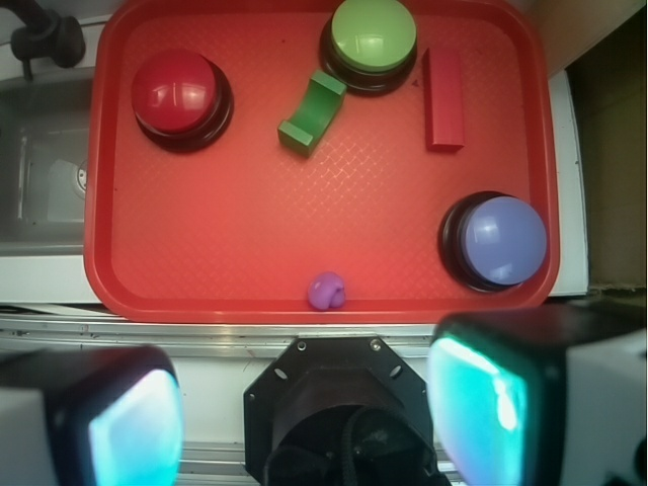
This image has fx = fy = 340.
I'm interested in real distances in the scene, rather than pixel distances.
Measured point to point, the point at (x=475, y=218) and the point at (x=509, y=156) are nine centimetres apart.
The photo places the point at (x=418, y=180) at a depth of thirty centimetres.
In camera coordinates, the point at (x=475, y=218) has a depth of twenty-seven centimetres.
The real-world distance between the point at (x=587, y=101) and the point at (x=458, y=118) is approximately fifteen centimetres.
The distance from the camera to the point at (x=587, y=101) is thirty centimetres.
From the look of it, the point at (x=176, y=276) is twenty-nine centimetres from the camera.
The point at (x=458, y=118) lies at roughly twenty-nine centimetres from the camera.
